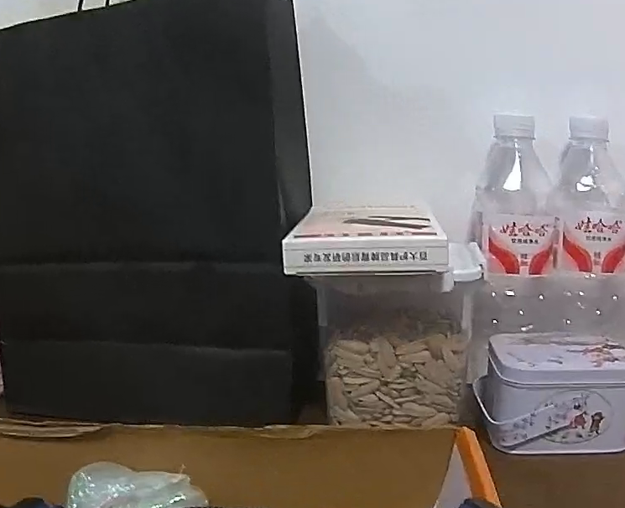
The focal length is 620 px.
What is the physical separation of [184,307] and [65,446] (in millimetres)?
158

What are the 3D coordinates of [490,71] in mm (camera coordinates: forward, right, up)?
(489, 147, 153)

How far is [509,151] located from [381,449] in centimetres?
28.2

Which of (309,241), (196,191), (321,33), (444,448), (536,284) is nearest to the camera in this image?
(444,448)

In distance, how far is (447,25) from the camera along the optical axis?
488mm

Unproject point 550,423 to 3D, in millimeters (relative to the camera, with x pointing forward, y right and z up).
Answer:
(384, 160, -107)

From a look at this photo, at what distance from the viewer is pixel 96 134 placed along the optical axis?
0.440 meters

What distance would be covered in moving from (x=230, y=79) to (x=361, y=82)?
0.460ft

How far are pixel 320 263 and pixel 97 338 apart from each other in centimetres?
20.2

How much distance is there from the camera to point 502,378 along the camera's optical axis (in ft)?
1.303

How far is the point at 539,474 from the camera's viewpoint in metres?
0.368

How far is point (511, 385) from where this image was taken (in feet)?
1.285

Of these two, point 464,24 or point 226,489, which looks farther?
point 464,24

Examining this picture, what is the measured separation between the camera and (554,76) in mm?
480

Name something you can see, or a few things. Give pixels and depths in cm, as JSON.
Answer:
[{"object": "tin", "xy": [560, 394], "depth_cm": 38.5}]

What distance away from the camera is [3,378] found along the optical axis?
1.575 ft

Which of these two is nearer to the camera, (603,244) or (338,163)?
(603,244)

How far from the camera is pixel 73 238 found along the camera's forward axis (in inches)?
17.90
